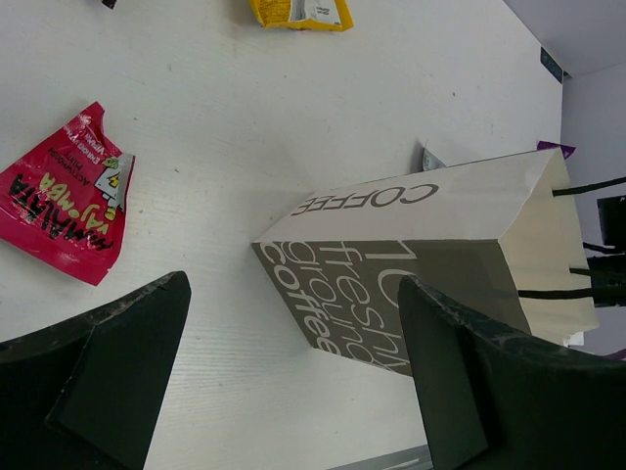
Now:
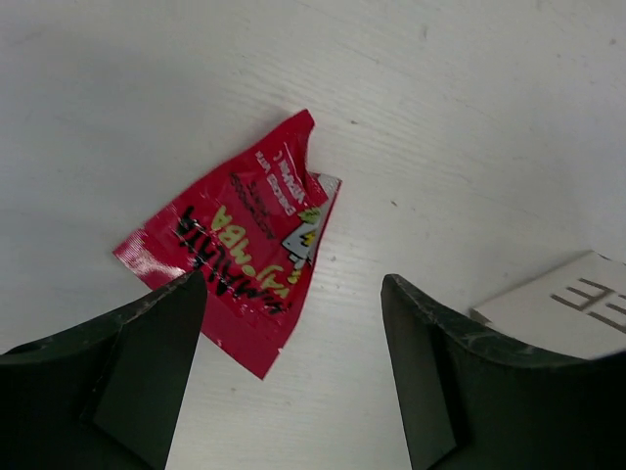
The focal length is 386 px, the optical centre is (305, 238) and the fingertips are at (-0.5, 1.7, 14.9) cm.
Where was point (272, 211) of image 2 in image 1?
[84, 164]
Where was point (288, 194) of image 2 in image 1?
[92, 150]
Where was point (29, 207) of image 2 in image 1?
out of view
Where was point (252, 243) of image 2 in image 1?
[73, 192]
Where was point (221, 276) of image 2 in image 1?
[52, 224]
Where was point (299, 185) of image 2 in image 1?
[99, 144]
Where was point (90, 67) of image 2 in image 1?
out of view
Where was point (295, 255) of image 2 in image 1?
[107, 194]
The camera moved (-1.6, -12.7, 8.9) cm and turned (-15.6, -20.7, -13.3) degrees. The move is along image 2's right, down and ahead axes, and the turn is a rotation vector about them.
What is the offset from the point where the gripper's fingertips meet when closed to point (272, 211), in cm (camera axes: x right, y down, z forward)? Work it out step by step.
Match in image 1: (84, 164)
Lens distortion: small
Corrected for the turn = (84, 164) rotated by (15.6, 20.7, 13.3) degrees = (263, 29)
Parallax in y = 29 - 211 = -182 px
Pixels from centre = 29 - 238 = -209 px
Depth = (focal length * move down - pixels from centre * move ahead) / parallax = (386 * (-12.7) - (-209) * 8.9) / (-182) = (-4902.2 - (-1860.1)) / (-182) = -3042.1 / (-182) = 16.7 cm
Right of the camera = (x - centre x) * depth / focal length = (272 - 305) * 16.7 / 386 = -1.4 cm
Down from the camera = (y - centre y) * depth / focal length = (211 - 238) * 16.7 / 386 = -1.2 cm
From the fingertips = (right, down, depth) - fingertips = (-1.4, -1.2, 16.7) - (-0.5, 1.7, 14.9) = (-0.9, -2.9, 1.8) cm
Between the fingers? no
